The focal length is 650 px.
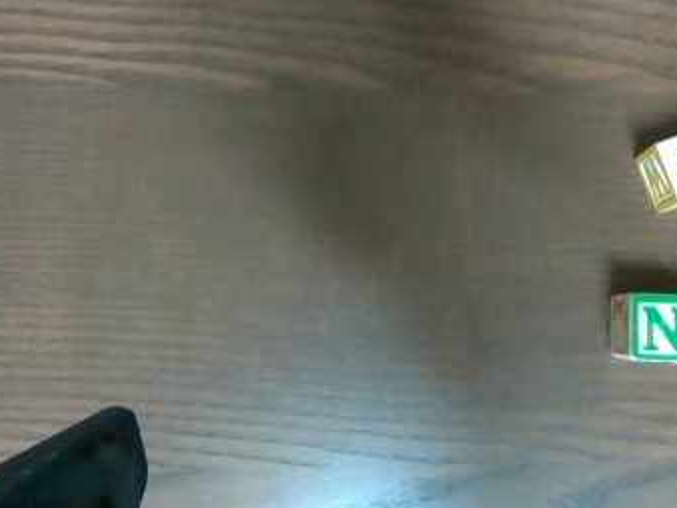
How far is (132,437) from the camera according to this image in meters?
0.105

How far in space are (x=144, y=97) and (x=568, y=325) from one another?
0.234 m

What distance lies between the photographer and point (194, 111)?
13.05 inches

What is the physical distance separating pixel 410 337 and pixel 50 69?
219 mm

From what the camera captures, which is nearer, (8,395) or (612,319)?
(612,319)

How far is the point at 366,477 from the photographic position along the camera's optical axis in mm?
303

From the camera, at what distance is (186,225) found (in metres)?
0.326

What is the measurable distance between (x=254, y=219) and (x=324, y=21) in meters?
0.106

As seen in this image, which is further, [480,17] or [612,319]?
[480,17]

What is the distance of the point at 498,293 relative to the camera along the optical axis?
305 mm

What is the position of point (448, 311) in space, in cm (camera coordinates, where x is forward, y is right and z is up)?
(30.7, 5.3, -2.7)

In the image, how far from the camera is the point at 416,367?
0.306 metres

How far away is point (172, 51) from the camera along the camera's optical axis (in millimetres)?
336

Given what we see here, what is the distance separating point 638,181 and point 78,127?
27.6 cm

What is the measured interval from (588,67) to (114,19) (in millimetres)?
240

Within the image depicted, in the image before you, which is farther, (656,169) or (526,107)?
(526,107)

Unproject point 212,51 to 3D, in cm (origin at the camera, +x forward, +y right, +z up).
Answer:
(33.4, -6.1, 10.1)

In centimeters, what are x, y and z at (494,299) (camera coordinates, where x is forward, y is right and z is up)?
(30.5, 7.5, -2.2)

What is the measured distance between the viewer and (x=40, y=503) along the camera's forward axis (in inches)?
3.39

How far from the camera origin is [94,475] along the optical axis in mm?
96

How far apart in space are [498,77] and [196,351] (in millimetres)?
197
